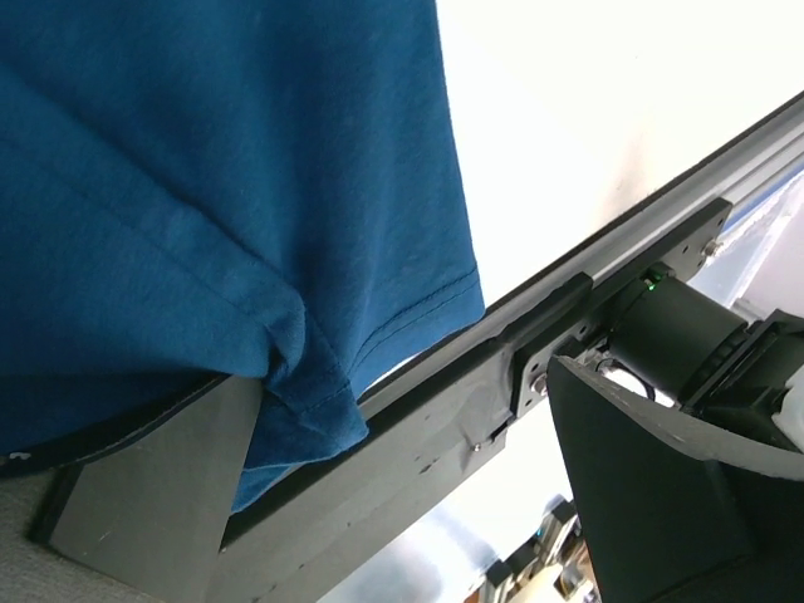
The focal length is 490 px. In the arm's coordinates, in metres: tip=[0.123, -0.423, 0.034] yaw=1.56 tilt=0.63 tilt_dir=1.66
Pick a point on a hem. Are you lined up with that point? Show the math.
Hem: pixel (422, 313)
Going straight down, the gripper lands at: (365, 337)
Offset right in the image ≈ 0.022 m
Offset up in the image ≈ -0.001 m
Image right, in the arm's axes = (cos(yaw), sin(yaw)) = (cos(1.56), sin(1.56)) = (0.011, 1.000)
Image up, in the arm's axes = (-sin(yaw), cos(yaw)) = (-1.000, 0.011)
Move = offset right × image right + offset up × image up = 0.022 × (0.011, 1.000) + (-0.001) × (-1.000, 0.011) = (0.001, 0.022) m
Goal = tip + move = (0.123, -0.423) + (0.001, 0.022) = (0.124, -0.401) m
Distance to move = √(0.001² + 0.022²) = 0.022 m
Lined up (within 0.02 m)? 0.022 ≥ 0.02, so no
